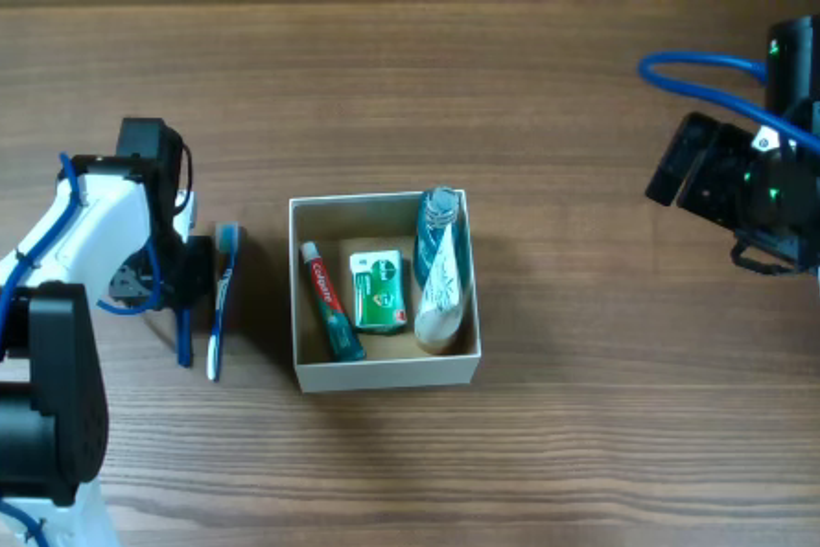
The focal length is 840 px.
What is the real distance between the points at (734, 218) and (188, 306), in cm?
51.9
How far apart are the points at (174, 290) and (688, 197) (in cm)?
48.8
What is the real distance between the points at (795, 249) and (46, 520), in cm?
54.4
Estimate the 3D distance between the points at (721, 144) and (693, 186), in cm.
3.4
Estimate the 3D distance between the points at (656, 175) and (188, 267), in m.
0.453
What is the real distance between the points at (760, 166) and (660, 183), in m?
0.086
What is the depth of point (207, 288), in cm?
84.2
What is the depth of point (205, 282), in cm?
84.4
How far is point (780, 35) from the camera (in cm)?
49.3
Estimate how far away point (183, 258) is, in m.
0.818
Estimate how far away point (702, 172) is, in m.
0.595
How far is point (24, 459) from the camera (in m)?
0.497
